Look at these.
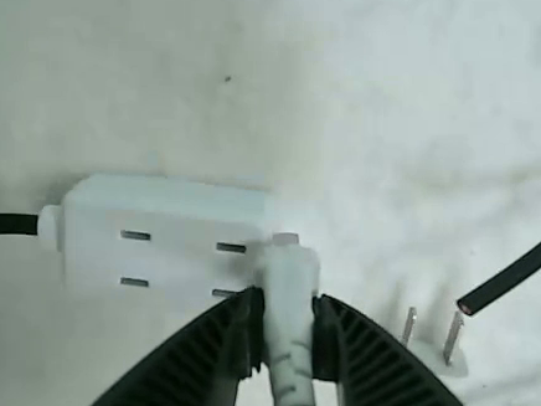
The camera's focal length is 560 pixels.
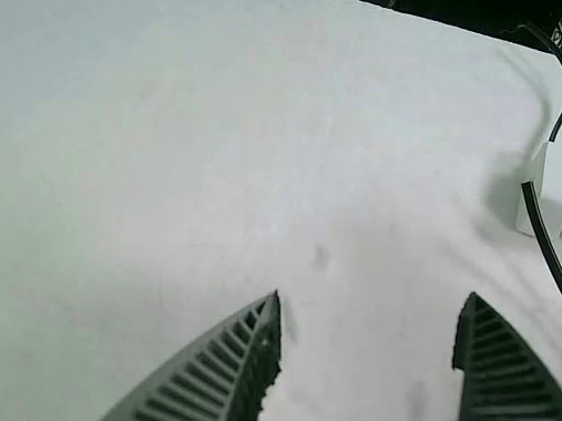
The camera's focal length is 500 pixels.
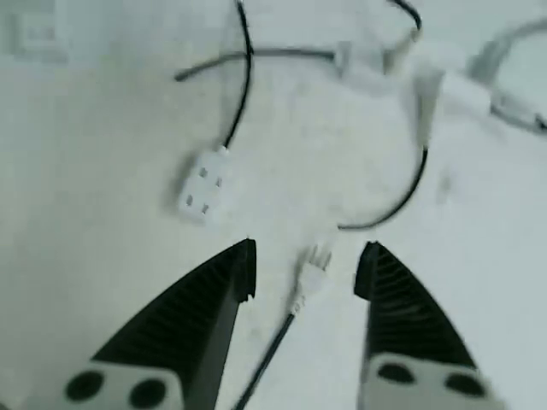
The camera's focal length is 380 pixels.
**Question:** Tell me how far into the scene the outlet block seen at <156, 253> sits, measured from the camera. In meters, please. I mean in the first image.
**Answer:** It's 0.150 metres away.

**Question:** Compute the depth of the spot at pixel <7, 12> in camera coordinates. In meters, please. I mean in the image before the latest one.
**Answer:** The camera is 0.361 metres from the spot at pixel <7, 12>.

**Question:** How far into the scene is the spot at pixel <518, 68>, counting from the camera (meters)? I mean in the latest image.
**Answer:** About 0.336 metres.

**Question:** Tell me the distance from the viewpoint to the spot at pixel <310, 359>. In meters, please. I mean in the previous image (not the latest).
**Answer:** 0.216 metres from the camera.

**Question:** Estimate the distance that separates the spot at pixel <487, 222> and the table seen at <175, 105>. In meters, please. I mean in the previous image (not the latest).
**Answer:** roughly 0.194 metres

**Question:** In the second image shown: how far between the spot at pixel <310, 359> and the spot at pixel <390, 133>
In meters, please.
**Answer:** Looks like 0.152 metres.

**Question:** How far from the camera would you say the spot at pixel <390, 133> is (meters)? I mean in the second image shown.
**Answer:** The camera is 0.303 metres from the spot at pixel <390, 133>.

